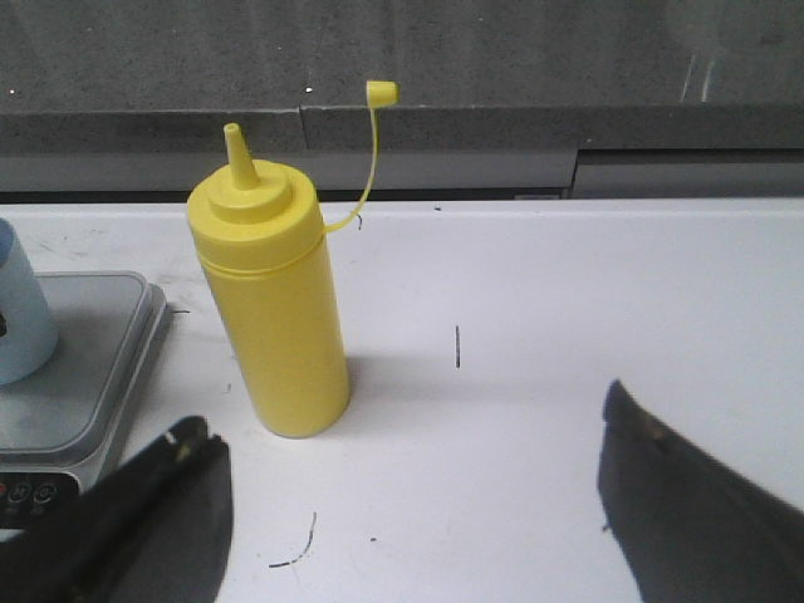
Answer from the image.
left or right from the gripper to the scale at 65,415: Left
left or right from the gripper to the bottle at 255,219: Left
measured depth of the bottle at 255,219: 27.6cm
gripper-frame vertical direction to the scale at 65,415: Down
